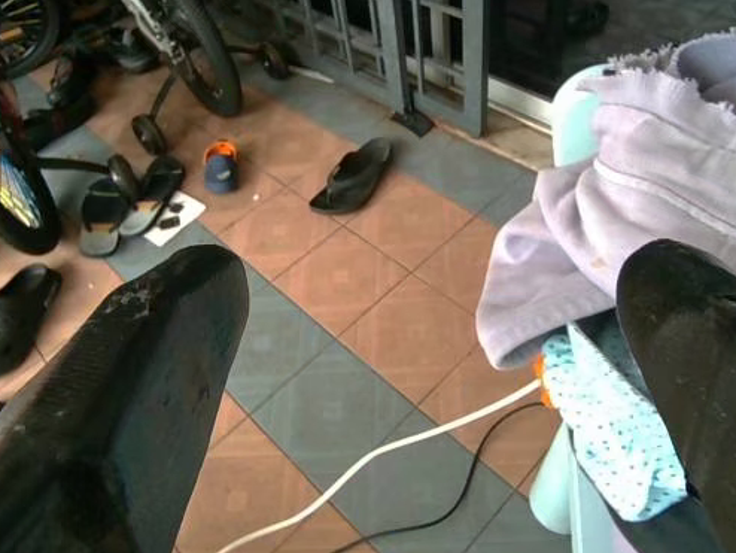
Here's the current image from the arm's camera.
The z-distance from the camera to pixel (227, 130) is 135 cm.
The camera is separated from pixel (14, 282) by 114 cm.
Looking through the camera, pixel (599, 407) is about 23 cm away.
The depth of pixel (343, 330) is 101 cm.
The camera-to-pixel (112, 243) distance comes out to 117 cm.
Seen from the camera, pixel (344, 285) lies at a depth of 106 cm.
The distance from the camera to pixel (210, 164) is 121 cm.
